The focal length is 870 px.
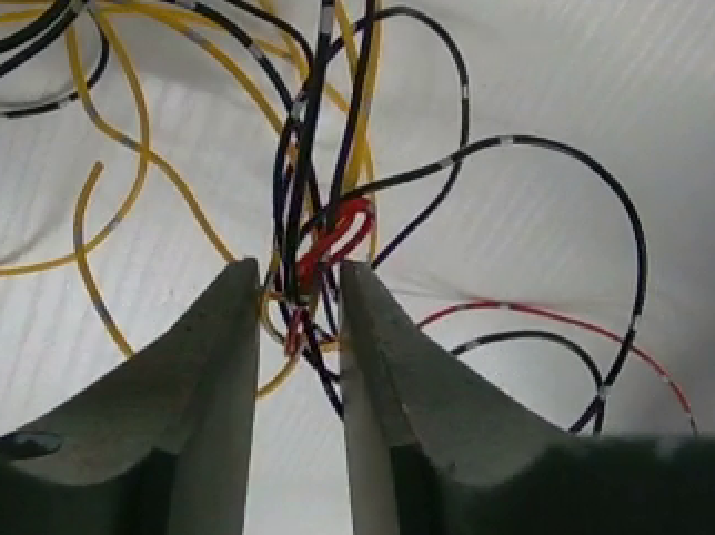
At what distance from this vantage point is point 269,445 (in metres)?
0.245

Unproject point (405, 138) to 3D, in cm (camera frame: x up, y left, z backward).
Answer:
(2.9, -1.0, -19.2)

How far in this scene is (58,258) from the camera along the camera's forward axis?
0.187 meters

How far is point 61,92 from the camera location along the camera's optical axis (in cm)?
16.4

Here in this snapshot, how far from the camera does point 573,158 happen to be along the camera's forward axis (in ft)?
0.682

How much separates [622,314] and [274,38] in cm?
13.2

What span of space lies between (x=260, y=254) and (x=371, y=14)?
62 millimetres

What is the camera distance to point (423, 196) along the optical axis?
203mm

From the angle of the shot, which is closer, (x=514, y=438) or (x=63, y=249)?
(x=514, y=438)

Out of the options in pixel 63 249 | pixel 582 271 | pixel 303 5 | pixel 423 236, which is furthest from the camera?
pixel 582 271

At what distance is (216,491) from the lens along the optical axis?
0.289 feet

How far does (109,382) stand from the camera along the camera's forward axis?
0.300ft

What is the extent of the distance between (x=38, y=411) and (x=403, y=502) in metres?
0.182

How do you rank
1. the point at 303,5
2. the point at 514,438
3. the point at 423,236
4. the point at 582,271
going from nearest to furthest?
the point at 514,438, the point at 303,5, the point at 423,236, the point at 582,271

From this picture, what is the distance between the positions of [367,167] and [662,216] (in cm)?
8.3

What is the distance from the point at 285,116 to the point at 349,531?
15.2 centimetres

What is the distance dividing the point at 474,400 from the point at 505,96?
0.386 feet

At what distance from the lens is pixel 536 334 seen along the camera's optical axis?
243 mm

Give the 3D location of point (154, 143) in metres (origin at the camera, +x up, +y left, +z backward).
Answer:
(0.026, 0.042, -0.176)

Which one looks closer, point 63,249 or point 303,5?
point 303,5

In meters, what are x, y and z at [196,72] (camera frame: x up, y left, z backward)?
(0.039, 0.032, -0.169)

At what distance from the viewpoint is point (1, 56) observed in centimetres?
15.5

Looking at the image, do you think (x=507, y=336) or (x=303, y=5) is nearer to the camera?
(x=303, y=5)
